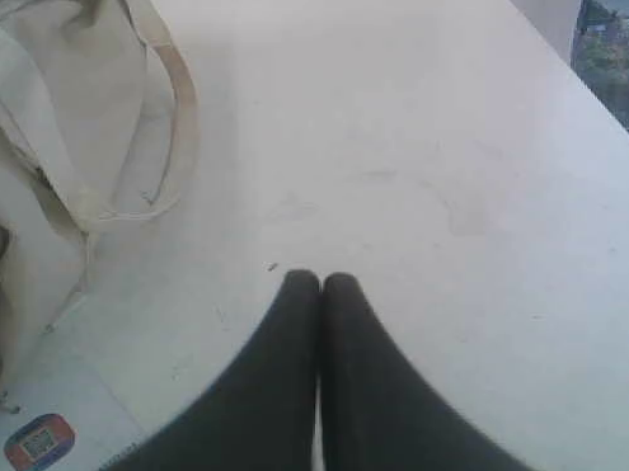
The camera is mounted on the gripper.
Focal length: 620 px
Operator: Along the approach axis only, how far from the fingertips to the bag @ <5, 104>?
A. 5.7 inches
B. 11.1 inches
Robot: A
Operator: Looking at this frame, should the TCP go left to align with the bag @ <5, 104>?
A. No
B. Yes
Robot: B
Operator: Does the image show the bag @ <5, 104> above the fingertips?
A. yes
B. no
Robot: A
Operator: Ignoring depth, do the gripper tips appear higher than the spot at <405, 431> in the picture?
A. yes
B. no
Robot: A
